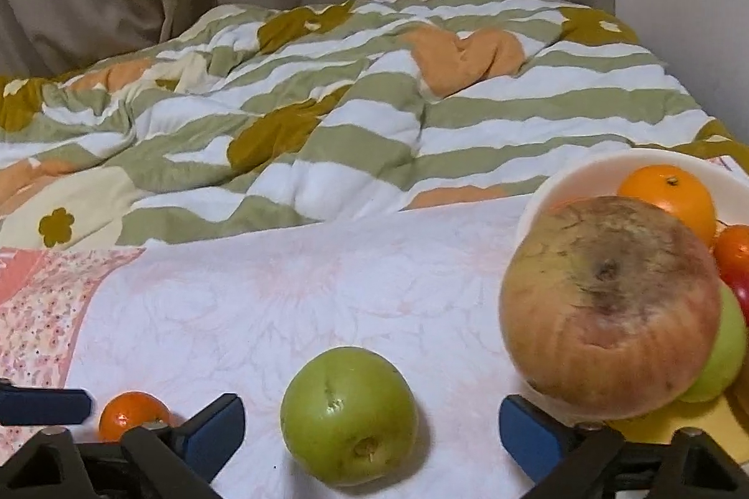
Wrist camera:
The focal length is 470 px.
Prompt: Fingers open to 2 cm. Is the green apple near (x=347, y=412) narrow enough for them?
Response: no

Prompt: Which way across the photo must the large brownish apple near (x=609, y=288) be dragged so that it reaches the tomato near (x=132, y=409)? Answer right or left.
Response: left

Prompt: Relative to the green apple near (x=347, y=412), how far left/right, up/down and forward/back is the large brownish apple near (x=609, y=288), using the camera's directions? Use centimetres. Count right and down and forward as positive.
Response: (7.2, -4.3, -4.5)

Prompt: The tomato near (x=132, y=409) doesn't move. Which direction in the frame, up or down, does the large brownish apple near (x=609, y=288) have to travel to reach it?
Response: down

Prompt: If the tomato near (x=132, y=409) is the reference, is the large brownish apple near (x=609, y=288) farther from the camera or closer?
Response: closer

